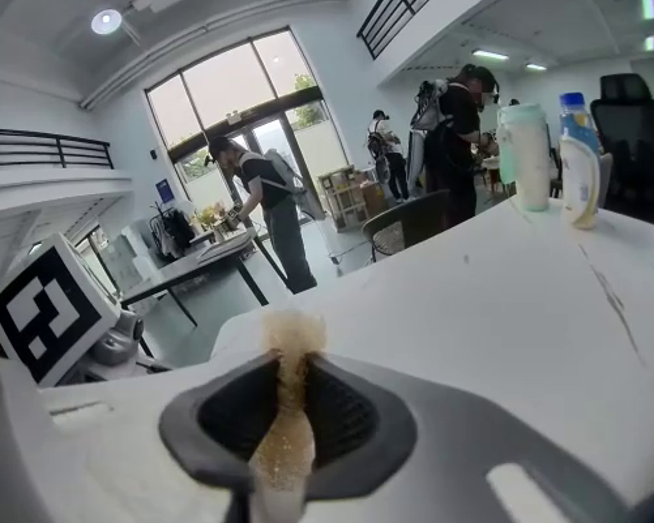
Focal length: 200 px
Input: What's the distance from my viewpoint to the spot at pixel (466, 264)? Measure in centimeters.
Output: 24.7 cm.
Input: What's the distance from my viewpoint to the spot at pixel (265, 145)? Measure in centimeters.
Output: 354.8 cm.
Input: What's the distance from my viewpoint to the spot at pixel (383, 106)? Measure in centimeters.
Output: 339.4 cm.
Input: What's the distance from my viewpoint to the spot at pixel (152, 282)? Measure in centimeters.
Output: 104.2 cm.
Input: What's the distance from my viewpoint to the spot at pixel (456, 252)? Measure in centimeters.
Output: 27.7 cm.
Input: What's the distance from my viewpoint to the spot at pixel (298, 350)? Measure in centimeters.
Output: 9.3 cm.
